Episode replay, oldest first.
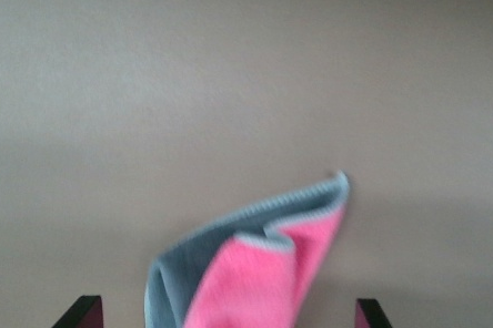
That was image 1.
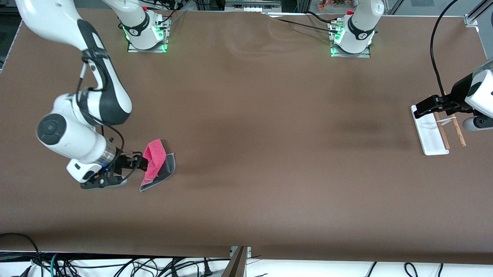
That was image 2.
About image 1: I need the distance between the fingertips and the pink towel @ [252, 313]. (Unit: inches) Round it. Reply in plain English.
The distance from the fingertips to the pink towel @ [252, 313] is 5 inches.
